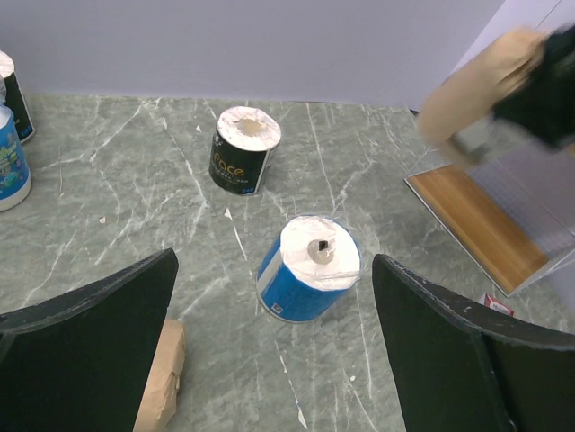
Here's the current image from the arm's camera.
Input: Give the depth of point (93, 255) relative to the camera.
Output: 44.6 centimetres
Input: What distance is point (172, 207) from the camera at?
Output: 52.6 centimetres
Input: Would you say point (364, 198) is behind point (153, 403), depth-wise, from the camera's view? Answer yes or no.
Output: Yes
Input: I want to know how far point (314, 221) is from the camera.
Output: 45.5 centimetres
